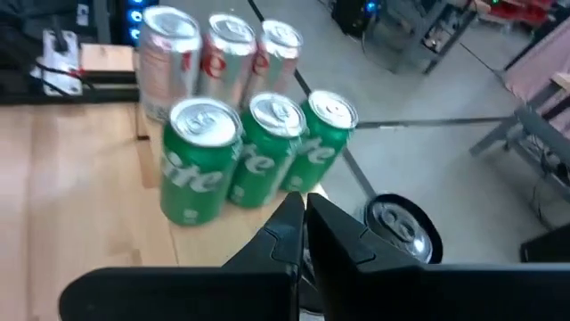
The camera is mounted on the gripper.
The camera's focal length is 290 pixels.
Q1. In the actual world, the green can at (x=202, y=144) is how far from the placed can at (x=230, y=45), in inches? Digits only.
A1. 6

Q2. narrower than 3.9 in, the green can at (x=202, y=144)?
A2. Yes

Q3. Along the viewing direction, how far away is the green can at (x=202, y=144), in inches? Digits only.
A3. 8

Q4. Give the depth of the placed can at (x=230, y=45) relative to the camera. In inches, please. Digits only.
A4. 13

